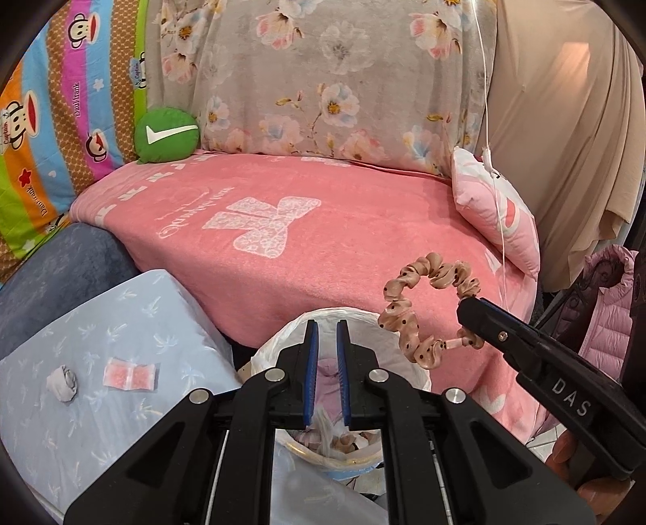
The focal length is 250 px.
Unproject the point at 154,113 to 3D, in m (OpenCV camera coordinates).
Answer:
(-0.854, -0.737, 0.825)

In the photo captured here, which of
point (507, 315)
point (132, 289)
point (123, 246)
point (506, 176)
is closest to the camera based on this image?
point (507, 315)

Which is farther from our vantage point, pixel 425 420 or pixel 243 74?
pixel 243 74

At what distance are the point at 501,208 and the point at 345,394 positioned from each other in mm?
655

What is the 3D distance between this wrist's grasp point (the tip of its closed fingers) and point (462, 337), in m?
0.09

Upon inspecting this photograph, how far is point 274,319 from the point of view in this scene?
0.47 m

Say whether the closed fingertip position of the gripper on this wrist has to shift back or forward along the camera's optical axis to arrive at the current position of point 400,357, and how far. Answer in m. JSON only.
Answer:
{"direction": "forward", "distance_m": 0.242}

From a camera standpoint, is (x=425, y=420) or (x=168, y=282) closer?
(x=425, y=420)

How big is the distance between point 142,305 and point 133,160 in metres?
0.97

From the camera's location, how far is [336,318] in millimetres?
404

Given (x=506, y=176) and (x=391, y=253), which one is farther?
(x=506, y=176)

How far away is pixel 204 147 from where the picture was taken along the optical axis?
1.04 metres

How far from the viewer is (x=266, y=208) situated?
595 mm

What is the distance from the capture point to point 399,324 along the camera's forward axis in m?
0.14

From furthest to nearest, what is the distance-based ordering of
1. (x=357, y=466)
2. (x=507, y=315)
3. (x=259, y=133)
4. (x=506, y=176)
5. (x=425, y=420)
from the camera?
(x=259, y=133) → (x=506, y=176) → (x=357, y=466) → (x=507, y=315) → (x=425, y=420)

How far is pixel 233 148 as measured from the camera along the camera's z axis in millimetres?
1027

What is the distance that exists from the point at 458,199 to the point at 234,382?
1.927 feet

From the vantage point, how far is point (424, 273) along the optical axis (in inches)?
5.90

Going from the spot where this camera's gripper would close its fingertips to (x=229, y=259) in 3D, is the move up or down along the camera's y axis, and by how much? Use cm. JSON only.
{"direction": "up", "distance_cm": 4.2}

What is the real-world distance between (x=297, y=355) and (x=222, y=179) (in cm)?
80.3

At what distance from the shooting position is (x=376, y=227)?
567 millimetres

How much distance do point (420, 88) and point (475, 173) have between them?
37.1cm

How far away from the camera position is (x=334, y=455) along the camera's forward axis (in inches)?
8.94

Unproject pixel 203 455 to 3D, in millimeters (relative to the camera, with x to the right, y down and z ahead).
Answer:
(-34, 53, 46)

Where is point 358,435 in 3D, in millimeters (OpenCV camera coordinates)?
(58, 333, 398)

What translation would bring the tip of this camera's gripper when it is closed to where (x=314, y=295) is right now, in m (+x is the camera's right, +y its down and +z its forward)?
(-0.024, 0.018, 0.284)

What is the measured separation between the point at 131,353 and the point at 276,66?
3.286ft
